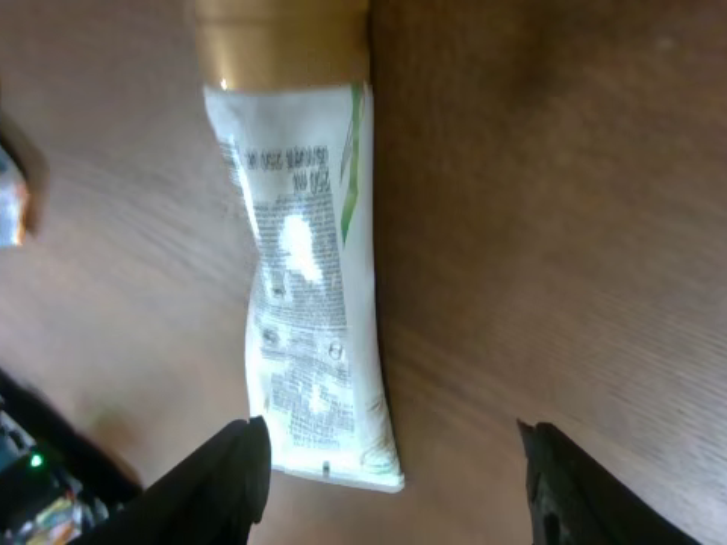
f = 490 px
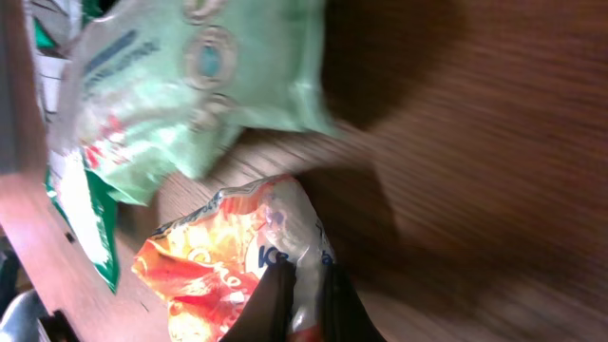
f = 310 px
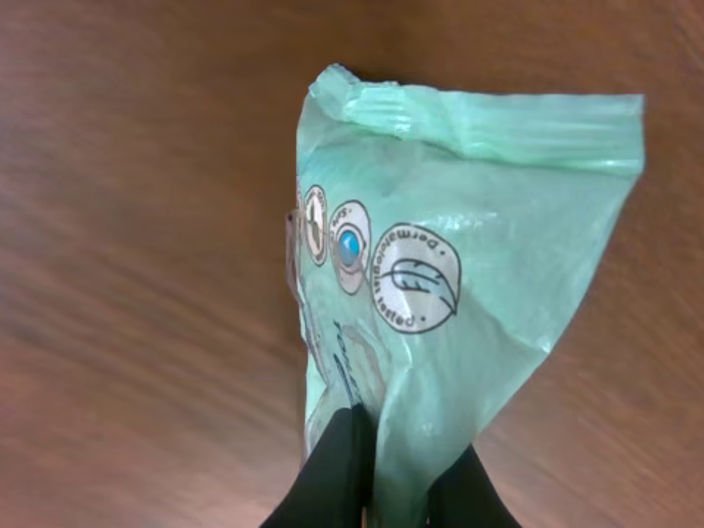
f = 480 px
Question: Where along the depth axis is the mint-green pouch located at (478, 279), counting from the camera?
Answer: About 7.4 centimetres.

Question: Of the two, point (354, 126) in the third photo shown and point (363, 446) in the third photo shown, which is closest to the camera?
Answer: Point (363, 446) in the third photo shown is nearer the lens.

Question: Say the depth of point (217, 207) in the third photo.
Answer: That's 12.1 centimetres.

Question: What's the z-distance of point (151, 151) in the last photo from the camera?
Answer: Estimated at 11.7 centimetres.

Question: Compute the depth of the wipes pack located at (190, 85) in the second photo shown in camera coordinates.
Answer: Roughly 7.0 centimetres.

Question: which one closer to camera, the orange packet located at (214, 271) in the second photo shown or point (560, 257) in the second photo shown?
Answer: The nearer one is point (560, 257) in the second photo shown.

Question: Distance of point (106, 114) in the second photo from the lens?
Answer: Maybe 8.8 centimetres.

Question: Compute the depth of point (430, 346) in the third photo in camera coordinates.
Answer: I'd estimate 7.4 centimetres.

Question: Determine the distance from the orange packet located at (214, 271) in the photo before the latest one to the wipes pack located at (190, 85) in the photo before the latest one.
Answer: That's roughly 6.2 centimetres.

